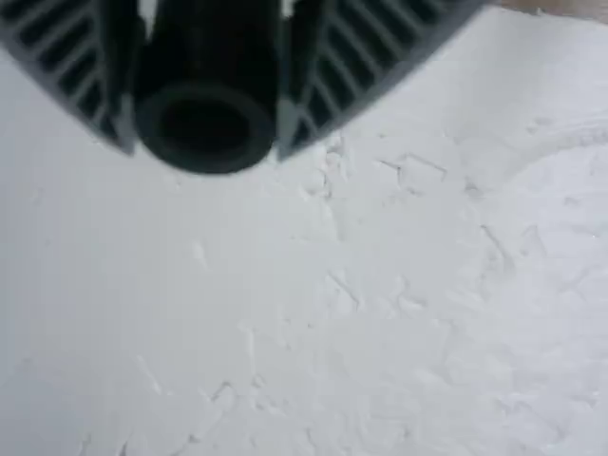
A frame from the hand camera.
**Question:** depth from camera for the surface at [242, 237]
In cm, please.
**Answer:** around 24.1 cm

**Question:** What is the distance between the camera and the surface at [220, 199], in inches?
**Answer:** around 9.4 in

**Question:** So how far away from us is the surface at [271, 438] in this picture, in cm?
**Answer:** around 24.8 cm

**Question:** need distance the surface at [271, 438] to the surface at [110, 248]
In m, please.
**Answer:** around 0.142 m

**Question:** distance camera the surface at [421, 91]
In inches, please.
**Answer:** around 9.1 in

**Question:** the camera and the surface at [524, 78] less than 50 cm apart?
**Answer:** yes

